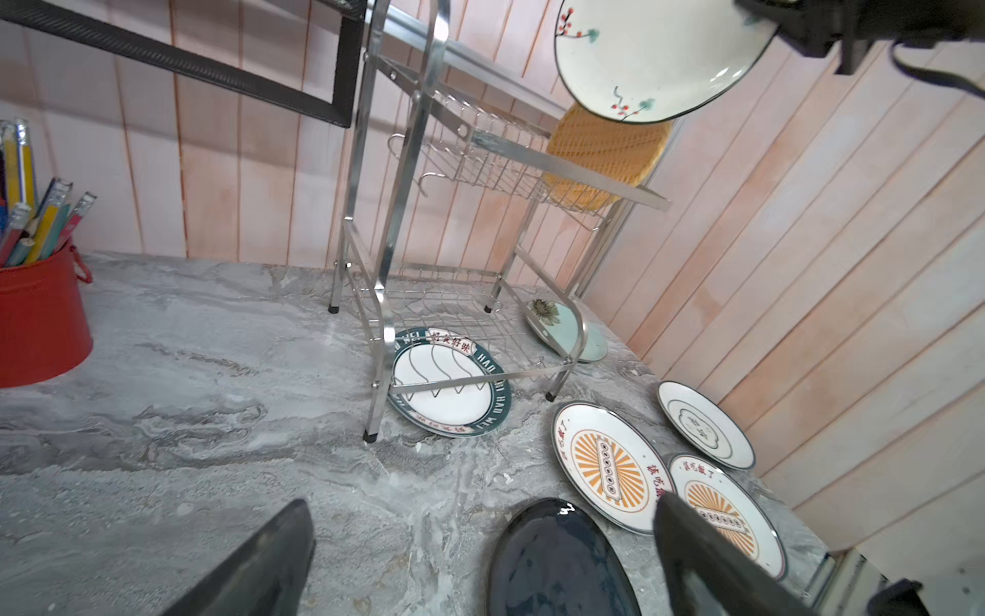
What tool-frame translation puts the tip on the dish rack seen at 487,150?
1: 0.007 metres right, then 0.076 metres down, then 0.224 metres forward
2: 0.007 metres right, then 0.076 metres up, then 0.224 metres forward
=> 2
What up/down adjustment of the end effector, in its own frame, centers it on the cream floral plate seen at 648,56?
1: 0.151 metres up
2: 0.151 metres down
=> 1
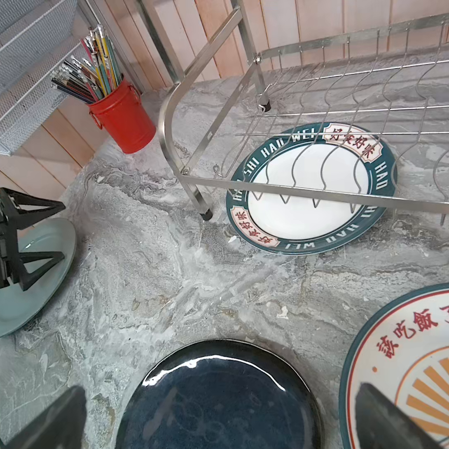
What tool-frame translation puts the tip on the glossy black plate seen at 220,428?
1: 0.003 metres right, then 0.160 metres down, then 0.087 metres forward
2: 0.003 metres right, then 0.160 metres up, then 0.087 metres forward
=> 1
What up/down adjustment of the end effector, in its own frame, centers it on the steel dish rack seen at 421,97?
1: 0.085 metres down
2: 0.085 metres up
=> 2
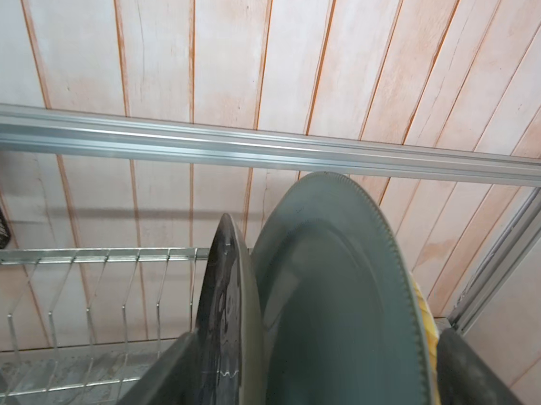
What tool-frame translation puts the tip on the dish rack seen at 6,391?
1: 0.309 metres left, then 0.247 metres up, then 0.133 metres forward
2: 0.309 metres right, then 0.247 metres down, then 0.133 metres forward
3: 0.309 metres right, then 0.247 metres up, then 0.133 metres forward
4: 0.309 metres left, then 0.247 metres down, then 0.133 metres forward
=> 4
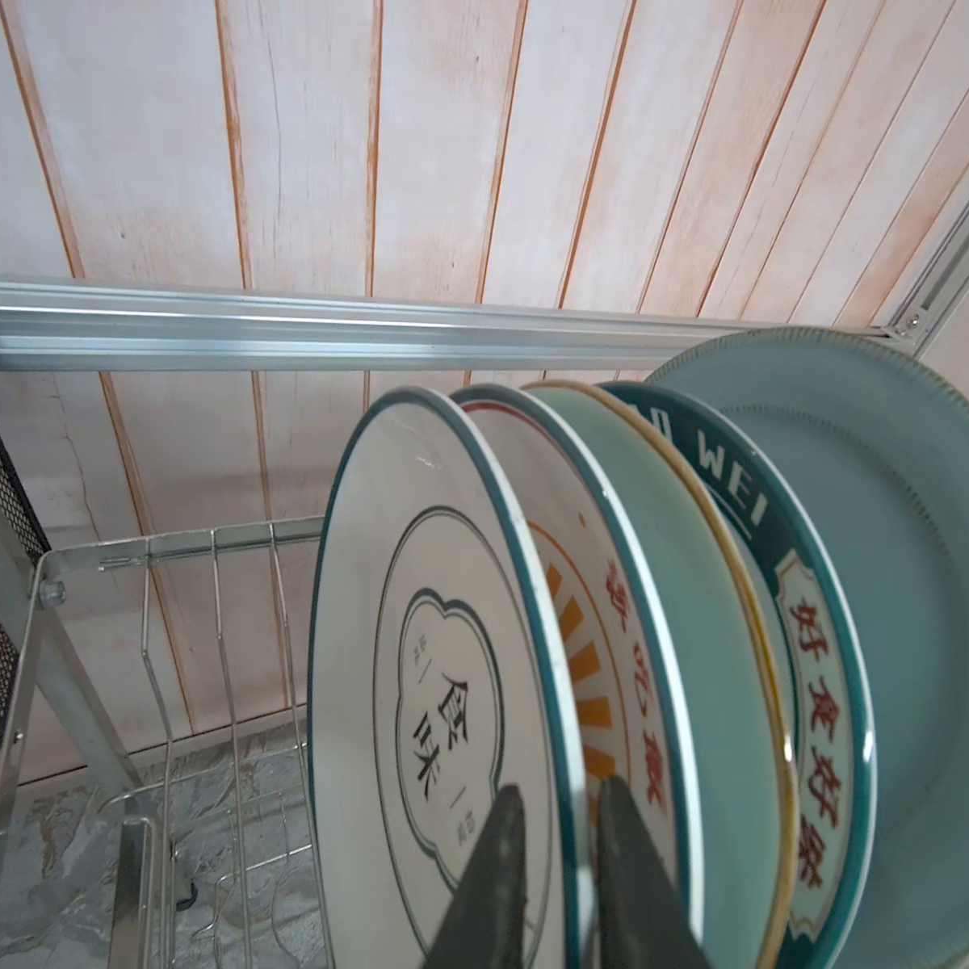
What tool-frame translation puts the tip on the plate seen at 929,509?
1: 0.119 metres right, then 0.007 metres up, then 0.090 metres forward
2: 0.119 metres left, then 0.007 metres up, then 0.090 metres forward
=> 1
